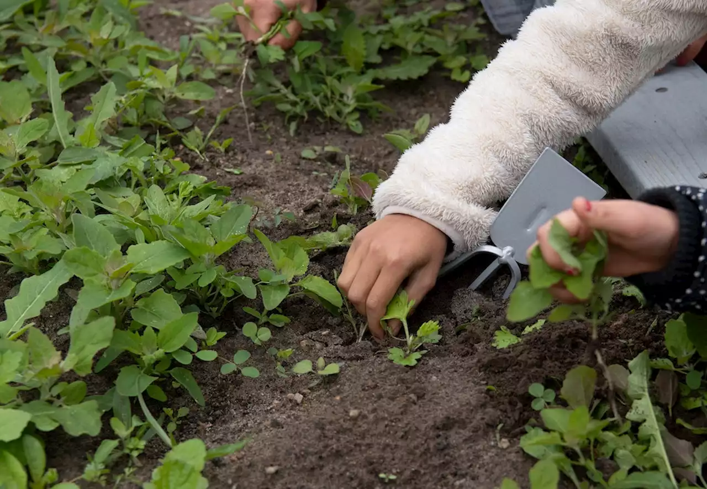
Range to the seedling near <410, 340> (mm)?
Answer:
1091 mm
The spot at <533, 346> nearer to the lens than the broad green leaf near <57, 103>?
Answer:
yes
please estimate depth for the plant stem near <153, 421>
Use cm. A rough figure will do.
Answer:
100 cm
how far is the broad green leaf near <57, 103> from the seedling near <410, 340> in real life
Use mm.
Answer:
506 mm
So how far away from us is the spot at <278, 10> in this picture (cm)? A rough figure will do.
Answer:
145 cm
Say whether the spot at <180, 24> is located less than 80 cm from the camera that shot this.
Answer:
no
